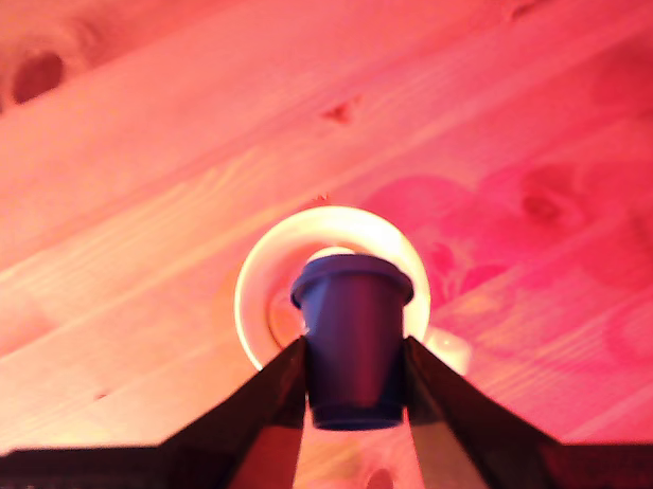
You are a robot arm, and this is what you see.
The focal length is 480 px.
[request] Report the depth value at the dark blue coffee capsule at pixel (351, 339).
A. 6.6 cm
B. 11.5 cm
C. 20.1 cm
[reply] B
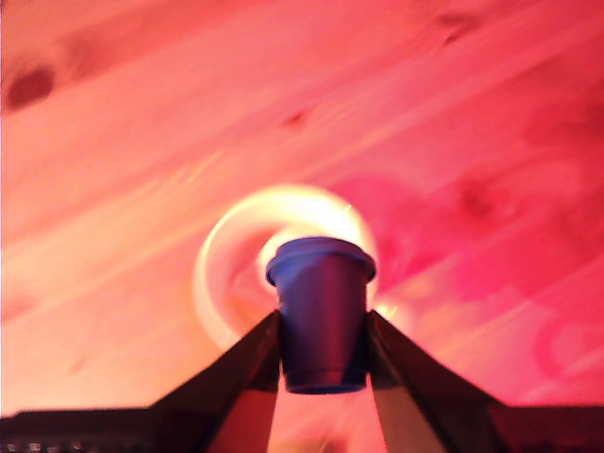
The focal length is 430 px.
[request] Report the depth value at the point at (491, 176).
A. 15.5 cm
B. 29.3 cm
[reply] B
